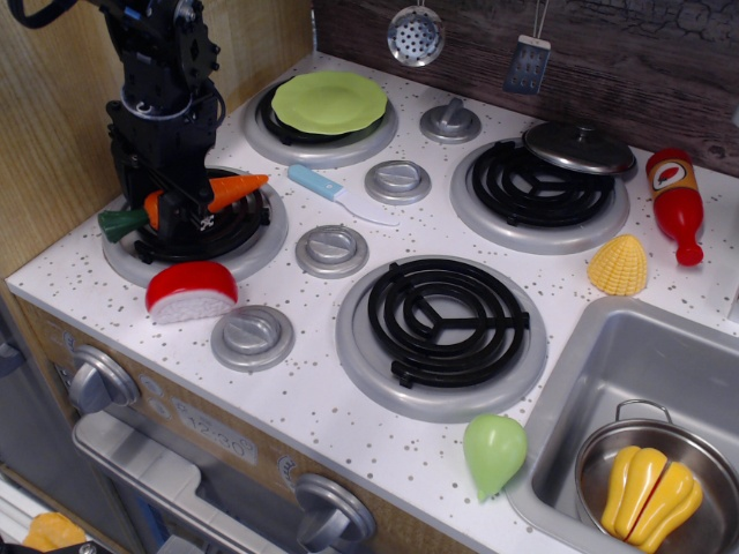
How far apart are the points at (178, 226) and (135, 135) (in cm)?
7.3
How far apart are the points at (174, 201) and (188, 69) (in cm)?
9.3
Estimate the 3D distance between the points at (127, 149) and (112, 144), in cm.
1.0
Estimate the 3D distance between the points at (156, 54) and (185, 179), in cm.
8.3
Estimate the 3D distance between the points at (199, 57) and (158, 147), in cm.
6.4
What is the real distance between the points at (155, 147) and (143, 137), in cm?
1.1
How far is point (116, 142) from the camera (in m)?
0.459
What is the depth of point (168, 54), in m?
0.380
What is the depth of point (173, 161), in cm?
44.2
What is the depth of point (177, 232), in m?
0.485
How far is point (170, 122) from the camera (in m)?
0.405
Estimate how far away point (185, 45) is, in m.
0.364
